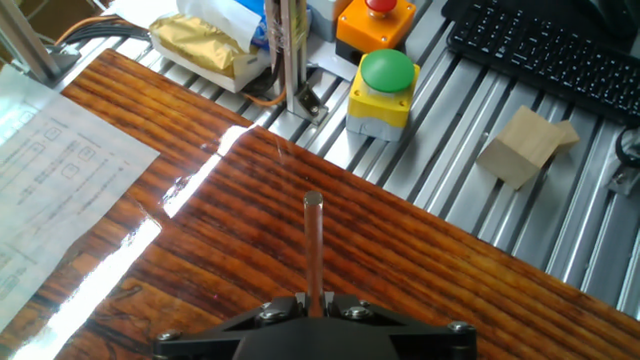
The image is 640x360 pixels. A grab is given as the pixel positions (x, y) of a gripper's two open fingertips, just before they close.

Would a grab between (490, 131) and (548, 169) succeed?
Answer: Yes

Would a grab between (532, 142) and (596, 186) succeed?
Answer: No

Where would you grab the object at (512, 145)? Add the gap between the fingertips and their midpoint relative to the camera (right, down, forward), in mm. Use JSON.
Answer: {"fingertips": [[491, 129], [549, 169]], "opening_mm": 78, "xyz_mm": [230, -32, 531]}

